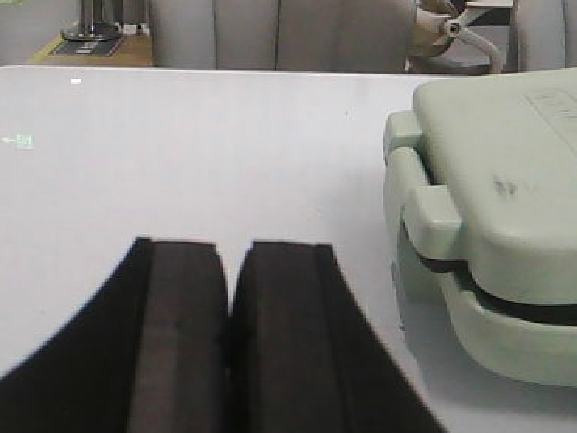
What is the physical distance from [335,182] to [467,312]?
28.1cm

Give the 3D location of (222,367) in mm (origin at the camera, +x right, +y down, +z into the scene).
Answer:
(-8, 17, 88)

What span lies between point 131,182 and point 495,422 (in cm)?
35.3

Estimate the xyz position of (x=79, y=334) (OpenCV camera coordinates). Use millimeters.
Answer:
(-24, 13, 87)

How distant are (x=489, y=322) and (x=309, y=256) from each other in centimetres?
28.0

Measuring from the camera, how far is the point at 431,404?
40.5cm

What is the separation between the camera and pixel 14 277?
0.494m

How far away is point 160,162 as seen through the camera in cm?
67.2

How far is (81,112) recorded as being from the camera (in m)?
0.775

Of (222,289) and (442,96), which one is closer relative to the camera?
(222,289)

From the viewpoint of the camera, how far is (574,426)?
397 mm

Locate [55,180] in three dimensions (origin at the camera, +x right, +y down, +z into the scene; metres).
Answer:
(-0.195, -0.029, 0.626)

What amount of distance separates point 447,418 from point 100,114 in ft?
1.662

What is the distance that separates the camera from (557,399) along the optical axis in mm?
412

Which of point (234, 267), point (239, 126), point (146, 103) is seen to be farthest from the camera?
point (146, 103)

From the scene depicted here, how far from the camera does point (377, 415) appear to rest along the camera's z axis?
0.263 ft

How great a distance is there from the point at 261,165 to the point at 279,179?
0.033 metres

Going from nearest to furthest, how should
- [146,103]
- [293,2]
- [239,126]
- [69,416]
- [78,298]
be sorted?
[69,416] < [78,298] < [239,126] < [146,103] < [293,2]

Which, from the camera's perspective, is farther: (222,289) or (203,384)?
(222,289)

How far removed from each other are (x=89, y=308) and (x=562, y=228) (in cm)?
30.4

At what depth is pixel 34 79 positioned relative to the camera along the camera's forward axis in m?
0.870

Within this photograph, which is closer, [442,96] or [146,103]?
[442,96]

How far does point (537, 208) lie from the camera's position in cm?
37.6
